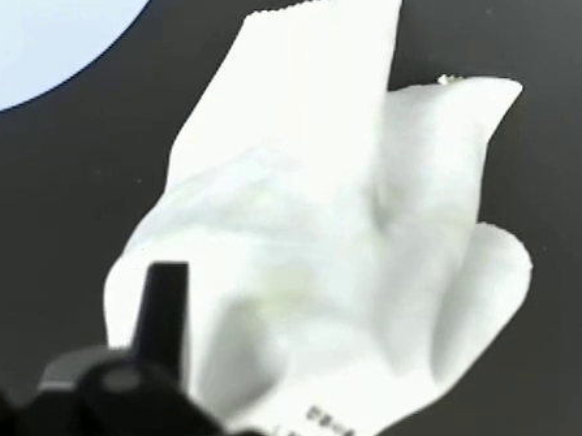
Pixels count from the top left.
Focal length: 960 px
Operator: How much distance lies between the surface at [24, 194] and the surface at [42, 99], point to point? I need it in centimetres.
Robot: 4.4
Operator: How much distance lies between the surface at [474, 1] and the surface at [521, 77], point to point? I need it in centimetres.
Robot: 3.6
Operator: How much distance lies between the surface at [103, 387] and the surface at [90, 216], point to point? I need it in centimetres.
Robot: 30.7
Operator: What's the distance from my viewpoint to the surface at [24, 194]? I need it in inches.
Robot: 16.3
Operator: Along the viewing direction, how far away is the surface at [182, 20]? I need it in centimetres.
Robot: 38.5
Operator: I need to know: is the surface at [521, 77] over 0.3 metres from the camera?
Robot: Yes
